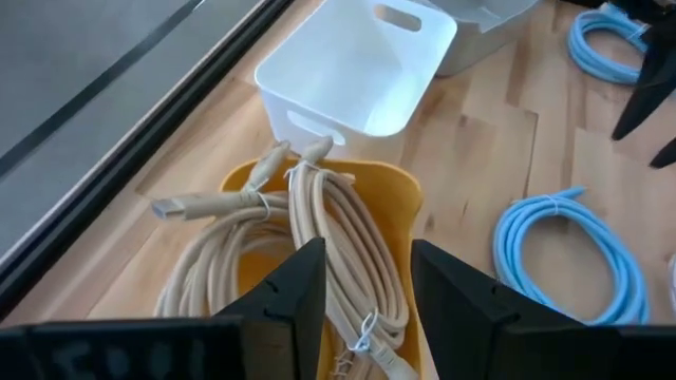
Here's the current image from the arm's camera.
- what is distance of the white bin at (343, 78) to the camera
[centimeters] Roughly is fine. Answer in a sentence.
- Along the camera's viewing axis, the white bin at (343, 78) is 41 centimetres out.
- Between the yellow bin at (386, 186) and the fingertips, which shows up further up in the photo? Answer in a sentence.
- The yellow bin at (386, 186) is further up in the photo.
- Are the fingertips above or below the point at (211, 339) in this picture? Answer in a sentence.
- The fingertips appear above the point at (211, 339) in the picture.
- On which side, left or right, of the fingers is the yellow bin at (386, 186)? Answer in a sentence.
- To reach the yellow bin at (386, 186), the hand has to go right.
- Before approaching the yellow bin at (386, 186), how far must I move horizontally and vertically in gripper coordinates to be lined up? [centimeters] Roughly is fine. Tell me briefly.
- Go 2 centimetres to the right and 3 centimetres down.
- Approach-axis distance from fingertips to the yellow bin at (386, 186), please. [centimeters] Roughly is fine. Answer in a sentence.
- Only counting the approach direction, the yellow bin at (386, 186) is forward of the fingertip plane by 16 centimetres.
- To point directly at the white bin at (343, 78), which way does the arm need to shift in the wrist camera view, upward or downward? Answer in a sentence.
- To face the white bin at (343, 78) head-on, the arm should shift in its camera frame up.
